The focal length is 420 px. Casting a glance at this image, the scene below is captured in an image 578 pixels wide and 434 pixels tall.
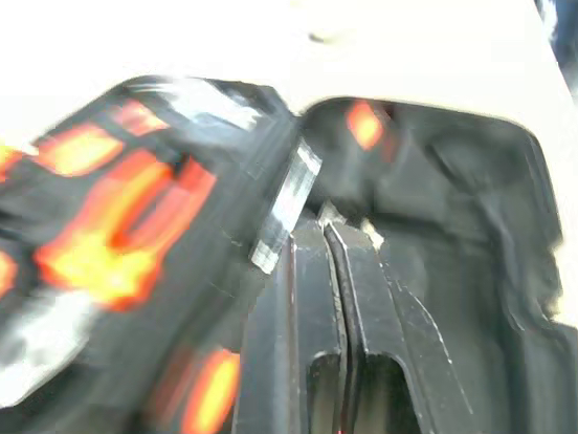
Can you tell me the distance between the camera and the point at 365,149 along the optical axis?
0.787 ft

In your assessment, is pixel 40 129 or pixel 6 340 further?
pixel 40 129

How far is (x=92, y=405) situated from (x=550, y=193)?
0.721 feet

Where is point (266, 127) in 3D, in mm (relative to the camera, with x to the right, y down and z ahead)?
(-14, -56, 257)

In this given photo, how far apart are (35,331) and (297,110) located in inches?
7.14

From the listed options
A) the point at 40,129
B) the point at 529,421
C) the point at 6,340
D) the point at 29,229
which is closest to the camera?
the point at 529,421

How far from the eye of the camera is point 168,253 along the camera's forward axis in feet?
0.62

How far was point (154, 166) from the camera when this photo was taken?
24.1cm

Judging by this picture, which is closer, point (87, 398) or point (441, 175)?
point (87, 398)

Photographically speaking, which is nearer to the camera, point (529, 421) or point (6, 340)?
point (529, 421)

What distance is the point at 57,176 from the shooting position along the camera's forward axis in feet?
0.78

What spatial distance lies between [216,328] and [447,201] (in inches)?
5.25

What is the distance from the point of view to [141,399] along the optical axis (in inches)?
5.64

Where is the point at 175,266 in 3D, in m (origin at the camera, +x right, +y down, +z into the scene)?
(-0.050, 0.022, 0.183)

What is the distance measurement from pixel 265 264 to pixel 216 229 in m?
0.03

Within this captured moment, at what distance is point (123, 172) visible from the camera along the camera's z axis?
9.33 inches

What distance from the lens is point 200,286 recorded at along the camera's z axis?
175 mm

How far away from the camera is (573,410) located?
13.1 centimetres

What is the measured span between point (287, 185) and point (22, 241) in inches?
5.43

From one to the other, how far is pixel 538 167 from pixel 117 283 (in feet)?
0.71

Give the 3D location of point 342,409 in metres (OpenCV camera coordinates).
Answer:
(0.008, 0.029, 0.062)

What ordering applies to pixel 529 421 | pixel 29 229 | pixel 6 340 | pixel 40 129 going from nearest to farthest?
1. pixel 529 421
2. pixel 6 340
3. pixel 29 229
4. pixel 40 129

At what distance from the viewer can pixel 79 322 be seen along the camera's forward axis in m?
0.17
